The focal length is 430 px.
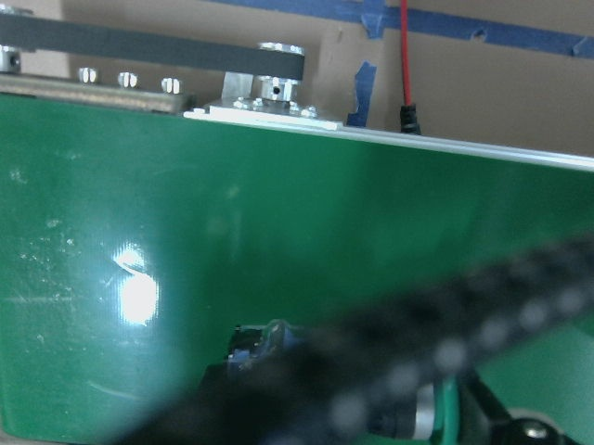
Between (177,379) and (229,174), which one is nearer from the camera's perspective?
(229,174)

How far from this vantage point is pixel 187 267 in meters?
0.164

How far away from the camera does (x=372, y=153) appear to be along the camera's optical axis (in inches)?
5.99

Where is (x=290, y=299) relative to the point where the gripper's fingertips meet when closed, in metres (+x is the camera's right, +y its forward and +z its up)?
(-0.016, 0.010, 0.027)

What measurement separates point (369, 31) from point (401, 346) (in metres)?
0.154

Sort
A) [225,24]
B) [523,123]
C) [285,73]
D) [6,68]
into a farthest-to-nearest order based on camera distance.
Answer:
[523,123], [225,24], [285,73], [6,68]

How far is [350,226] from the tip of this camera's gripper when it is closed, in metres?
0.057

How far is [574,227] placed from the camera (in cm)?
16.4

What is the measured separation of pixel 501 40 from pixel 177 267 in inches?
7.36

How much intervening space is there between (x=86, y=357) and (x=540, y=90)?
0.814 ft

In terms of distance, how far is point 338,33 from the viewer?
20.7 centimetres

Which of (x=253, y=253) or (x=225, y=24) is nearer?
(x=253, y=253)

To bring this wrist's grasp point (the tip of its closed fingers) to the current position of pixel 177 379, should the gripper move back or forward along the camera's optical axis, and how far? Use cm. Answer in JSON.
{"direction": "forward", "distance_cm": 2.1}

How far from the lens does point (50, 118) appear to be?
144mm

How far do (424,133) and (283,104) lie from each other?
8.7 centimetres

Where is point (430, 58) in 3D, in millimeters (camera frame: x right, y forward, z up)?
(65, 213, 82)

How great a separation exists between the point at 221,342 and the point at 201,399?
5.9cm

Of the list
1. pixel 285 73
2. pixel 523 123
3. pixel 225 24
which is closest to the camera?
pixel 285 73

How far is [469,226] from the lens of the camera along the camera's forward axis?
0.162 m

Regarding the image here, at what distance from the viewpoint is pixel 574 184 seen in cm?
15.8

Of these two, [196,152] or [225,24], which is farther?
[225,24]

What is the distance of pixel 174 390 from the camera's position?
182 millimetres

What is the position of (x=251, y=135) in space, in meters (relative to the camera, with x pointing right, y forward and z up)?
(-0.017, 0.149, 0.031)

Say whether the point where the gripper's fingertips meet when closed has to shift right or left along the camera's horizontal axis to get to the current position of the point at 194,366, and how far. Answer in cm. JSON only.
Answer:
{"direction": "left", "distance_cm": 5.6}

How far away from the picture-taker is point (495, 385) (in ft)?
0.609

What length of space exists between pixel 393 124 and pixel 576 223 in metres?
0.097

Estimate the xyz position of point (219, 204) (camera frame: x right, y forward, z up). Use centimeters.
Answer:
(-2.9, 15.7, 0.7)
